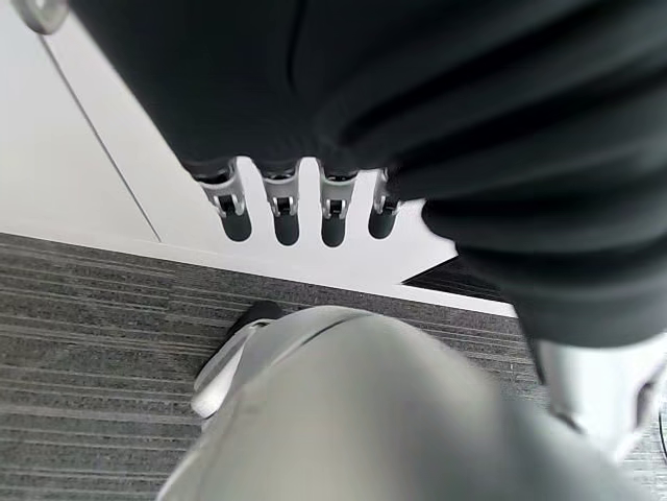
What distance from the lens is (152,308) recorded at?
0.55 meters

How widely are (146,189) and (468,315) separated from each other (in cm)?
68.4

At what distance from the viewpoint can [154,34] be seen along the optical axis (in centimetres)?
5.5

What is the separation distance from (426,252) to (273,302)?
304 mm

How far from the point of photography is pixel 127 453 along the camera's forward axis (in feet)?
1.67

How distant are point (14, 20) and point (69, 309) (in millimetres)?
465

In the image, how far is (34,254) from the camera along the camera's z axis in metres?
0.53

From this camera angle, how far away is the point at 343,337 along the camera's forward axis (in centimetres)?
15.3

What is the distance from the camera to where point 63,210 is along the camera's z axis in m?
0.48

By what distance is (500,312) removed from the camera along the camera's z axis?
779 mm

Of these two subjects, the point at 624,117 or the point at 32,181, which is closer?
the point at 624,117

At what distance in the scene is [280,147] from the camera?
3.16 inches

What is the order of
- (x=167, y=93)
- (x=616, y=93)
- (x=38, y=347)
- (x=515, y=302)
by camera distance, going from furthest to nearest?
(x=38, y=347)
(x=515, y=302)
(x=167, y=93)
(x=616, y=93)

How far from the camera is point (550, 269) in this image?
0.07m

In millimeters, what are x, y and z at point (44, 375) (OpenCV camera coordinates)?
(-452, 161, 497)

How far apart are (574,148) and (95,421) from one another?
66.5 centimetres

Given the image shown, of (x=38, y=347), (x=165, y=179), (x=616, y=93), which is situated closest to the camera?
(x=616, y=93)

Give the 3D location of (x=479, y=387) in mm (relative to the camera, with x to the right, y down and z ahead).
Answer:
(52, 44, 121)

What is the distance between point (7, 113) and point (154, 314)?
0.35 meters

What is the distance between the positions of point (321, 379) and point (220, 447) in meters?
0.04

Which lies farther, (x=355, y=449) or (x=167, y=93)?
(x=355, y=449)

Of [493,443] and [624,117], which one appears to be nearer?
[624,117]

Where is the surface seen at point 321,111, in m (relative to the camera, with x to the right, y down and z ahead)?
(-0.004, -0.032, 0.065)
